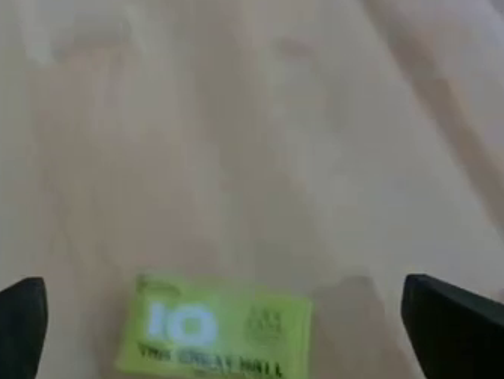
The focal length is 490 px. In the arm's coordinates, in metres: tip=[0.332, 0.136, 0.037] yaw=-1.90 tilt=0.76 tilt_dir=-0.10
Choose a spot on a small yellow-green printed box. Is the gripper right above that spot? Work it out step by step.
Small yellow-green printed box: at (218, 334)
Going straight down, the gripper lands at: (252, 328)
Error right in the image ≈ -0.009 m
Error up in the image ≈ -0.002 m
Image right, in the arm's axes = (cos(yaw), sin(yaw)) = (cos(-1.90), sin(-1.90)) = (-0.323, -0.946)
Image up, in the arm's axes = (-sin(yaw), cos(yaw)) = (0.946, -0.323)
Move = error right × image right + error up × image up = -0.009 × (-0.323, -0.946) + (-0.002) × (0.946, -0.323) = (0.001, 0.009) m
Target = tip + move = (0.332, 0.136) + (0.001, 0.009) = (0.333, 0.145) m
Length of the move = √(0.001² + 0.009²) = 0.009 m
Lined up (within 0.02 m)? 0.009 < 0.02, so yes
